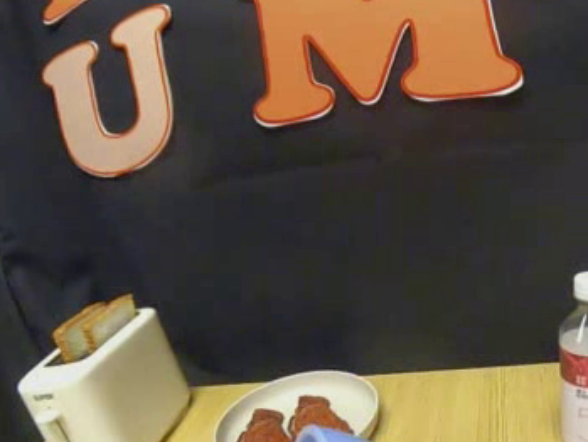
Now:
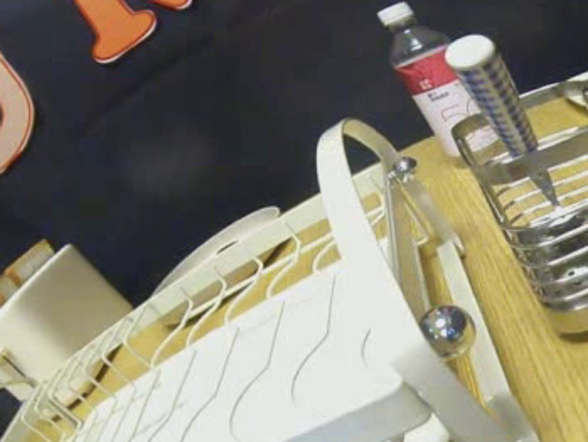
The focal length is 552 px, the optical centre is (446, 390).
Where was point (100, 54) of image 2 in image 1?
[261, 113]
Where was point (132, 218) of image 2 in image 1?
[225, 303]
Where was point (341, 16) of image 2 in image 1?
[516, 187]
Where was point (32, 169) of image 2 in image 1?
[143, 191]
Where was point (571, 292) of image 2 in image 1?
out of view
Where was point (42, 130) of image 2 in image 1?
[169, 159]
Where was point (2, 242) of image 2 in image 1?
[85, 242]
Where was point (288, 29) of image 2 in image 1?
[462, 183]
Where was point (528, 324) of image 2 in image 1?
out of view
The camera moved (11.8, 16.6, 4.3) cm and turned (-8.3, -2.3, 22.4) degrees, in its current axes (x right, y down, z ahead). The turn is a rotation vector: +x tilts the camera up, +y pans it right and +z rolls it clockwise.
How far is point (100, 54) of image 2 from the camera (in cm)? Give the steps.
Same point in image 1: (261, 113)
Lens distortion: too large to triangulate
Depth ≈ 51.7 cm
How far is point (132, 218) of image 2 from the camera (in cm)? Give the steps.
Same point in image 1: (225, 303)
Lens distortion: too large to triangulate
Depth ≈ 72.4 cm
